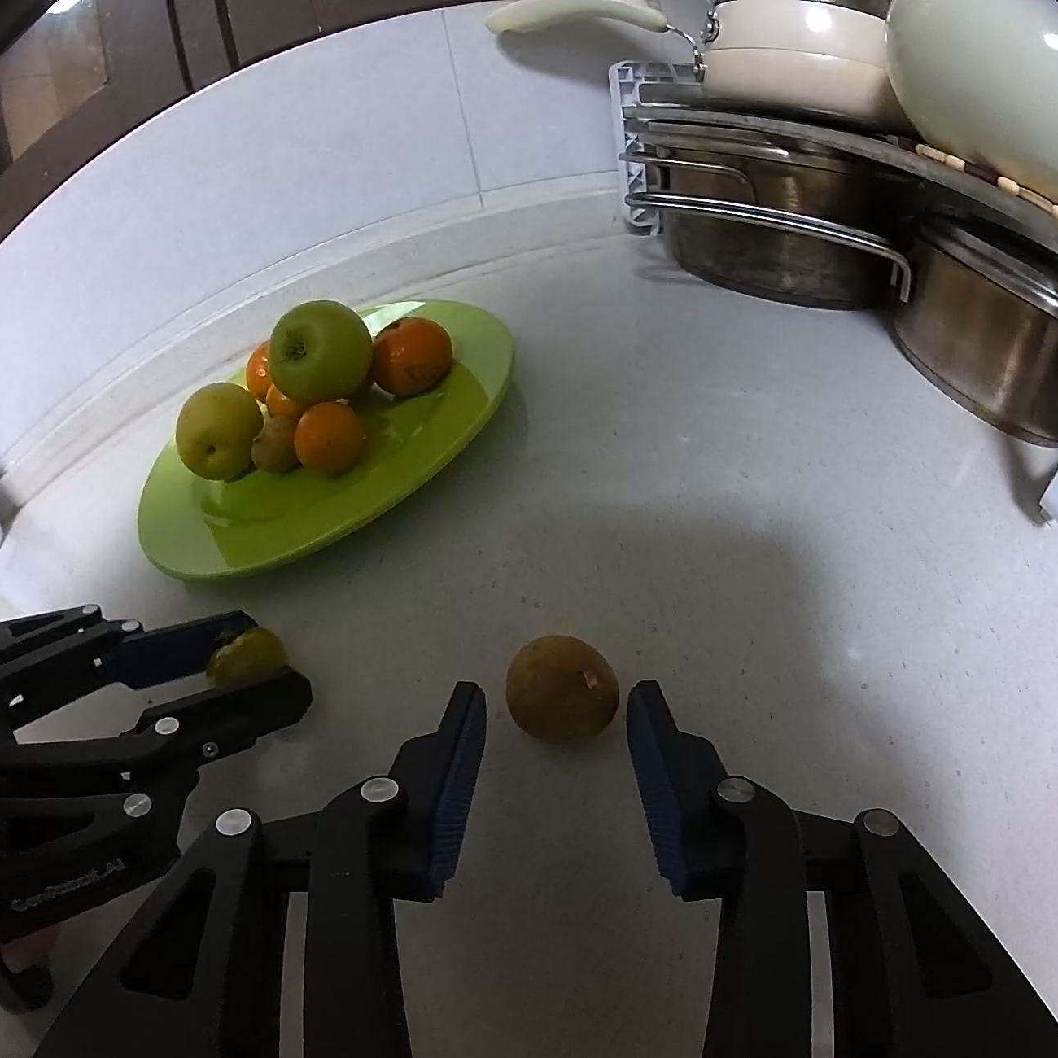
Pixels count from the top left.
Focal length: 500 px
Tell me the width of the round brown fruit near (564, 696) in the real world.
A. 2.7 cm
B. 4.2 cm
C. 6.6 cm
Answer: A. 2.7 cm
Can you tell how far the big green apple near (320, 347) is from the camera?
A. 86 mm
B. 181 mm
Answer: B. 181 mm
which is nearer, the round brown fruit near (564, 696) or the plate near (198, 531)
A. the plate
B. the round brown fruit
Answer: B. the round brown fruit
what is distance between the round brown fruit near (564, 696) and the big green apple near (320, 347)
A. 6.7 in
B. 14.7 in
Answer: A. 6.7 in
